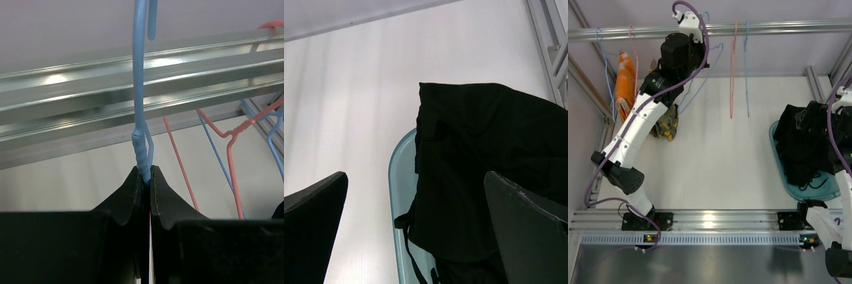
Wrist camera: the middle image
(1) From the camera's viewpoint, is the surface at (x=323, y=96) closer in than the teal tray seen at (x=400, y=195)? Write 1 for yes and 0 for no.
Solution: 0
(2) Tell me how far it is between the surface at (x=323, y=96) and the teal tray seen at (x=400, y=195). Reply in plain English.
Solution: The segment joining the surface at (x=323, y=96) and the teal tray seen at (x=400, y=195) has a length of 339 mm.
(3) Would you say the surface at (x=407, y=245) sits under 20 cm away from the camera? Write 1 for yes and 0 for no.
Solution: 0
